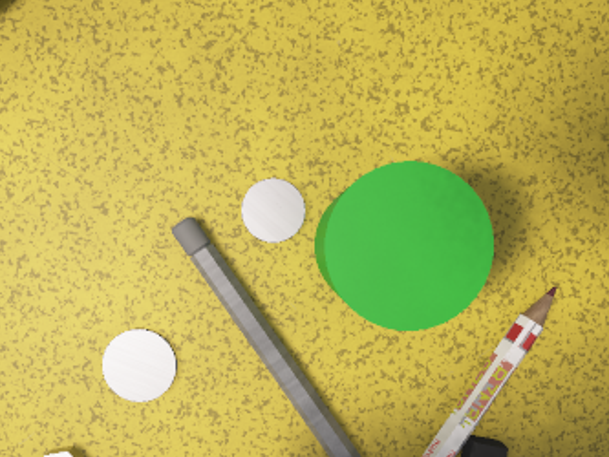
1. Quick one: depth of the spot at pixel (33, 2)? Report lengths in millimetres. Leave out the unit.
219
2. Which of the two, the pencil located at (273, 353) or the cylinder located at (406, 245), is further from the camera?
pencil
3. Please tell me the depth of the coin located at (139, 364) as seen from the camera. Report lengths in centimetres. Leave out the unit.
21.6
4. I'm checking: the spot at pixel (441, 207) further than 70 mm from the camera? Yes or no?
Yes
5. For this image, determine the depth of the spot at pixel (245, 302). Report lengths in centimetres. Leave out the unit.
21.2
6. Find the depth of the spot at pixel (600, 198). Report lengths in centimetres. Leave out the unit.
22.3
